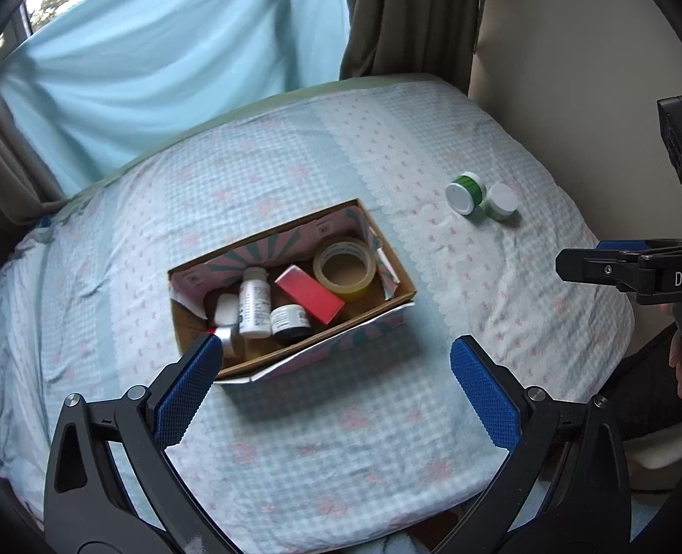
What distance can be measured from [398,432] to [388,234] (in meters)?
0.32

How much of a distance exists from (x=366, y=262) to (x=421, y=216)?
155 mm

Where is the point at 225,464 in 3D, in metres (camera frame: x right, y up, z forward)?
(-0.171, -0.288, 0.310)

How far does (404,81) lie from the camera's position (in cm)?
65.3

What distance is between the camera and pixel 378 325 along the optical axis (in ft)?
1.13

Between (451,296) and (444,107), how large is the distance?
542 mm

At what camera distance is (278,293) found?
418 mm

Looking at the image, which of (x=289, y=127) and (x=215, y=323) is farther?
(x=289, y=127)

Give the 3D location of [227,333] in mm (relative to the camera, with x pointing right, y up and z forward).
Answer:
(-155, -80, 346)

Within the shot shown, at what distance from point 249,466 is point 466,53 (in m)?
1.23

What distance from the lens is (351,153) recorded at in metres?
0.53

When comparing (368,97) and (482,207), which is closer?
(482,207)

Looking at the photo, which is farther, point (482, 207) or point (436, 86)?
point (436, 86)

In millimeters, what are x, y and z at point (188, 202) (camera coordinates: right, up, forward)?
(-327, 156, 500)

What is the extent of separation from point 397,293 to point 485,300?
0.17 metres

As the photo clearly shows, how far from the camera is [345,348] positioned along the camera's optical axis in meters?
0.38

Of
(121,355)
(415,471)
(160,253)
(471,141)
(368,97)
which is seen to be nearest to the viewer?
(415,471)

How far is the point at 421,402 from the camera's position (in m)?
0.35

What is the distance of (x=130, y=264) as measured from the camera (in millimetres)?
444

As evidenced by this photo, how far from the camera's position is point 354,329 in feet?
1.04

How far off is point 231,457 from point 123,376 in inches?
10.08

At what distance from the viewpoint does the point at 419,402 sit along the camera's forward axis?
34.8cm

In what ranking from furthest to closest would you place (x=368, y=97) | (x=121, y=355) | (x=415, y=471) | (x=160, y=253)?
1. (x=368, y=97)
2. (x=160, y=253)
3. (x=121, y=355)
4. (x=415, y=471)
